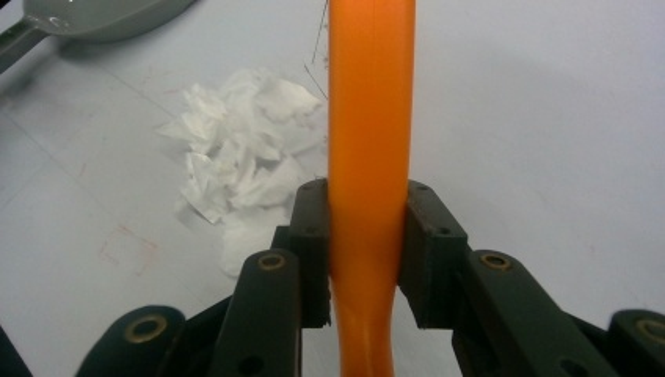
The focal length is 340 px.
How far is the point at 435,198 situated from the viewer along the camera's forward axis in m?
0.094

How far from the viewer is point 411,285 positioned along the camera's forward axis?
0.279 feet

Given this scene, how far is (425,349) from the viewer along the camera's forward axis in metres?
0.190

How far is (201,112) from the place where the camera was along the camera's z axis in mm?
257

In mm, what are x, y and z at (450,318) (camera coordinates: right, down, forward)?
(27, 30, 78)

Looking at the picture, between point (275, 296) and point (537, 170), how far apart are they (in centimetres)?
20.8

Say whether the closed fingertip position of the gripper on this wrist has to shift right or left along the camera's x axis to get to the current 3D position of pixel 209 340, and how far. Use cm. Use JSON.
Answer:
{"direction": "left", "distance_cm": 3.2}

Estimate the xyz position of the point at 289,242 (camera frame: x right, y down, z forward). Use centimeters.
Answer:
(-1.0, 1.2, 7.6)

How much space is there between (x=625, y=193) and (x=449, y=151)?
0.333ft

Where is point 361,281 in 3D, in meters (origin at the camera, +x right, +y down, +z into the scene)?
(0.008, 0.025, 0.092)

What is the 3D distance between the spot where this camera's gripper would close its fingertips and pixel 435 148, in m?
0.139

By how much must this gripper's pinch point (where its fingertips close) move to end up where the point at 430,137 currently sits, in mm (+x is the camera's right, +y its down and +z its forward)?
(59, -41, 123)

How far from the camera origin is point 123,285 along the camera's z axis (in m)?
0.242

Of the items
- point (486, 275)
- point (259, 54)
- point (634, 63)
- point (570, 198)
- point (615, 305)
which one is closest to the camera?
point (486, 275)

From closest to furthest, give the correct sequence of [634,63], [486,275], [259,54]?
1. [486,275]
2. [634,63]
3. [259,54]

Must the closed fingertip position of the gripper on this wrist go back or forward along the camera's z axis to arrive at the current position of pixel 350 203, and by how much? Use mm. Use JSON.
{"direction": "back", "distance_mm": 23}

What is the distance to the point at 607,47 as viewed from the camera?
0.233 metres

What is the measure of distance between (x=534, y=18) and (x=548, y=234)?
16.6cm

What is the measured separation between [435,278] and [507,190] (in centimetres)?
16.2

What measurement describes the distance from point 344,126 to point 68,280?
0.897 ft

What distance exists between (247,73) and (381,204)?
0.795 feet

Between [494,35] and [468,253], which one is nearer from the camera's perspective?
[468,253]

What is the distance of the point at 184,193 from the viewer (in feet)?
0.832

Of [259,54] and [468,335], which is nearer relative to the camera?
[468,335]

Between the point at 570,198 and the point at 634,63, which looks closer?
the point at 570,198

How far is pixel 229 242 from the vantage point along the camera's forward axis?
0.780 ft

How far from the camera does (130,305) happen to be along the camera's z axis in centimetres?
23.5
